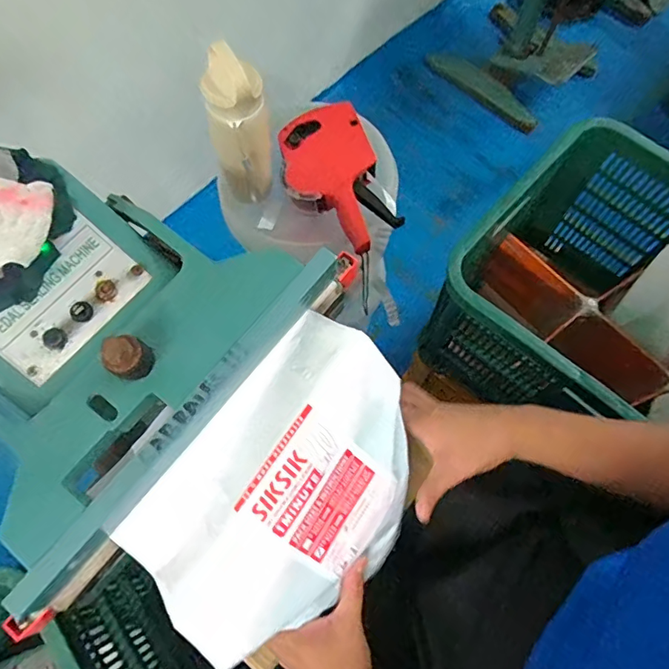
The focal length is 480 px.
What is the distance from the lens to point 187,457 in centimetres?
43.5

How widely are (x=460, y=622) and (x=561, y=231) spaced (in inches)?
27.53

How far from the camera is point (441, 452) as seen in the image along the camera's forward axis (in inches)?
17.11

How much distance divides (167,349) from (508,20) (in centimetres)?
170.5

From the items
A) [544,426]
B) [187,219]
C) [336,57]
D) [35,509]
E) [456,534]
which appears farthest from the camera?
[336,57]

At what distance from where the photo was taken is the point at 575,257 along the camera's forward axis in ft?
2.934

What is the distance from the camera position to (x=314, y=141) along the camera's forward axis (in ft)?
2.206

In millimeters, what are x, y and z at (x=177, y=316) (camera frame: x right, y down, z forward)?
(-128, -15, 395)

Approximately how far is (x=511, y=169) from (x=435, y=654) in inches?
48.94

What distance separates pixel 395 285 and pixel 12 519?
1.073 m

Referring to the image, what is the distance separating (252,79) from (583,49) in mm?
1401

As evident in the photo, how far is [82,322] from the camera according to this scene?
1.369 ft

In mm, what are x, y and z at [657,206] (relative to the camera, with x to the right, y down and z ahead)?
(467, -186, 701)

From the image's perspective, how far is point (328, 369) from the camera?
1.247 ft

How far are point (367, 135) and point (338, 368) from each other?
42.7 centimetres

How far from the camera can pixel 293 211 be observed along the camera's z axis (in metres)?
0.677

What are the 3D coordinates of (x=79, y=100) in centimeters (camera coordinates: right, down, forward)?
(-59.6, -54.5, 112.9)

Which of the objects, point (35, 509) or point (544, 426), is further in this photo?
point (544, 426)

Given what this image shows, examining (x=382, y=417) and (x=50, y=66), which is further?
(x=50, y=66)

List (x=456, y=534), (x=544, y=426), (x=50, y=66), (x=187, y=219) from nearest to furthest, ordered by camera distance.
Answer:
(x=544, y=426) → (x=456, y=534) → (x=187, y=219) → (x=50, y=66)

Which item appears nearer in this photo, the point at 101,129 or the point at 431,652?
the point at 431,652

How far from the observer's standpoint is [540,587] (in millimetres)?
401

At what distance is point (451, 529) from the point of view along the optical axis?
479 mm
